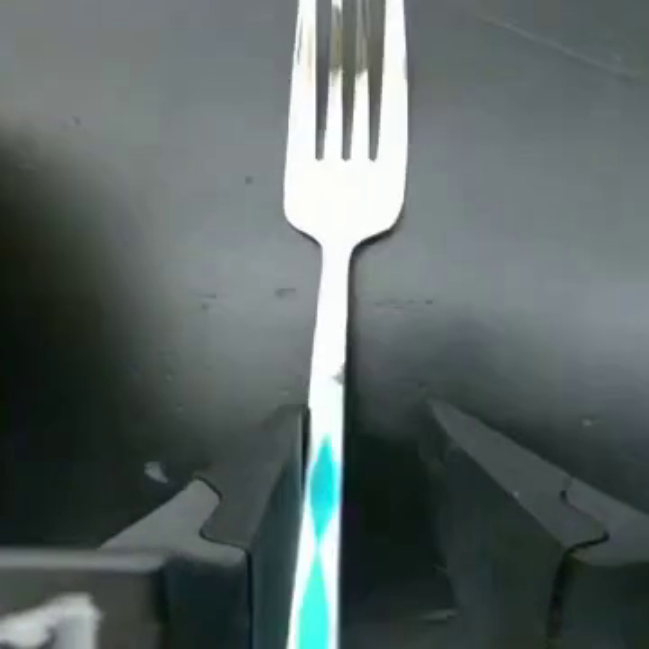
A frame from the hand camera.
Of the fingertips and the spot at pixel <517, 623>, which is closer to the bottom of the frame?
The spot at pixel <517, 623>.
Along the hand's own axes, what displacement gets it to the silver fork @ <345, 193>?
Left: 0.3 centimetres, up: 4.0 centimetres, forward: 2.1 centimetres.
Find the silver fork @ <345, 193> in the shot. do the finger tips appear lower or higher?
Lower.
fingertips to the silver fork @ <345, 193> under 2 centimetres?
No.
